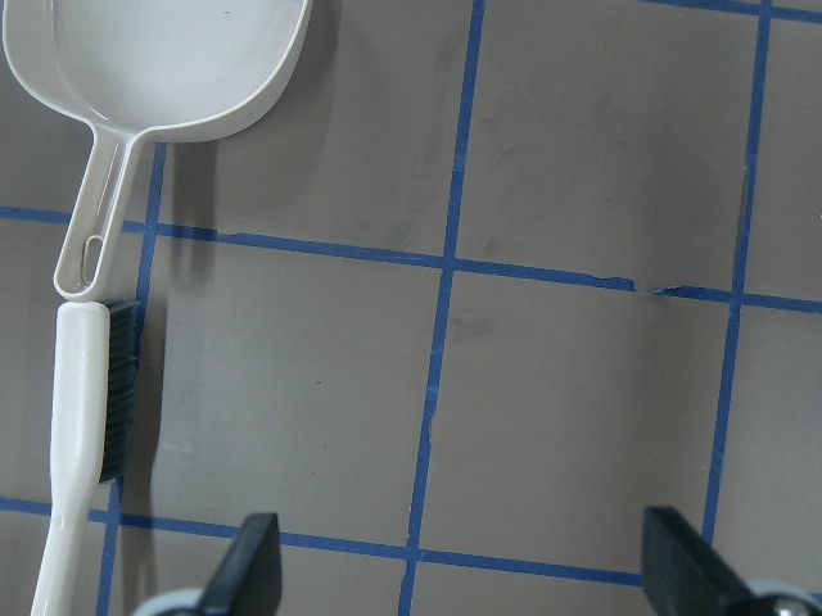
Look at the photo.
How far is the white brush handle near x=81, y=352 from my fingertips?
37.5 cm

